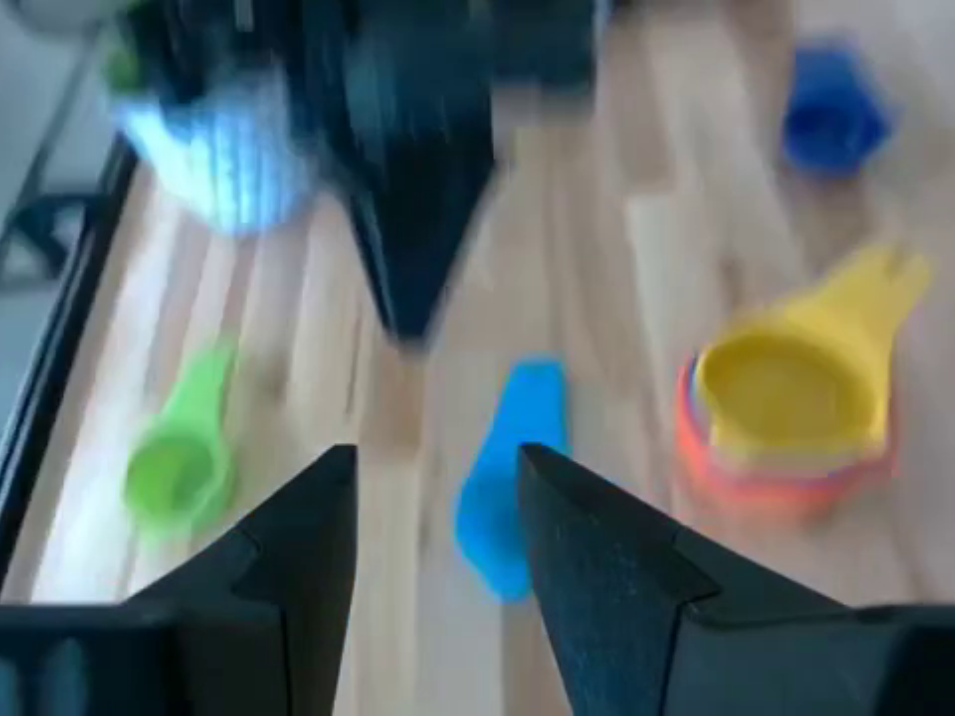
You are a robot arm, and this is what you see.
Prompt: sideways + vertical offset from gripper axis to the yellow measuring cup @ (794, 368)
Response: 16.7cm right, then 4.2cm down

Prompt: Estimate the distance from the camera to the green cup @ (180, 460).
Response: 41.1cm

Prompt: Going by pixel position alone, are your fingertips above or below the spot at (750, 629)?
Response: above

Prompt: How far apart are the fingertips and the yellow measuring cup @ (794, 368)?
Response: 23.8cm

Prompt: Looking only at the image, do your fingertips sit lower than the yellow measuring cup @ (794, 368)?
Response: yes

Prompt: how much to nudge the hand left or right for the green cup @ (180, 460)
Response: 14.3cm left

